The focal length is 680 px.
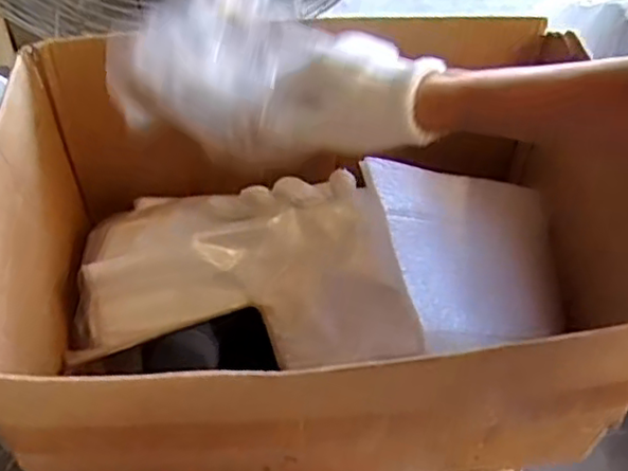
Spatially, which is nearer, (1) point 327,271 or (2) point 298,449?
(2) point 298,449

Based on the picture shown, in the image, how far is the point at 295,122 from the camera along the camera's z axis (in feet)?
1.646

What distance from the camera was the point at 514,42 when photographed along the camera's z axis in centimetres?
56.6

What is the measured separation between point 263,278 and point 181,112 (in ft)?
0.457

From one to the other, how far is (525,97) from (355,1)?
5.560 feet

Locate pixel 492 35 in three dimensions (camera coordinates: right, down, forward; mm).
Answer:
(145, -161, 567)

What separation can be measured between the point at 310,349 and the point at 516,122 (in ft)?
0.733

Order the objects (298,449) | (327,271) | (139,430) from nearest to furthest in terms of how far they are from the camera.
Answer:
(139,430), (298,449), (327,271)

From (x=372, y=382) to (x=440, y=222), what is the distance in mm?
201

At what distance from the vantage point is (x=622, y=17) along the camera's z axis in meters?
1.301

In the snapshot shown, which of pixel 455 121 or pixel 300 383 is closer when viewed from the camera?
pixel 300 383

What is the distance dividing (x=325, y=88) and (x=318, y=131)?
0.033 metres

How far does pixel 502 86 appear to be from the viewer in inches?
17.33

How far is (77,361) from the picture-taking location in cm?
53.2

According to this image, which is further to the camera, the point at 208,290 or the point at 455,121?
the point at 208,290

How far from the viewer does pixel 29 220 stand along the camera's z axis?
498 mm

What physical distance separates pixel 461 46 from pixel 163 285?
30.9cm

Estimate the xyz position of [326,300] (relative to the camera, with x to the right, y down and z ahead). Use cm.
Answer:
(1.0, 5.1, 52.8)

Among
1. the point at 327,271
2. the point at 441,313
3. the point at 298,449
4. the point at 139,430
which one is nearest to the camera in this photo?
the point at 139,430

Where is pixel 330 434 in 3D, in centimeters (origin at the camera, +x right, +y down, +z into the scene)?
(1.0, 12.1, 40.6)

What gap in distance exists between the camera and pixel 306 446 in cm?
42.0

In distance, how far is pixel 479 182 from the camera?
1.840ft

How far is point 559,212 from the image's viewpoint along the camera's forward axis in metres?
0.551
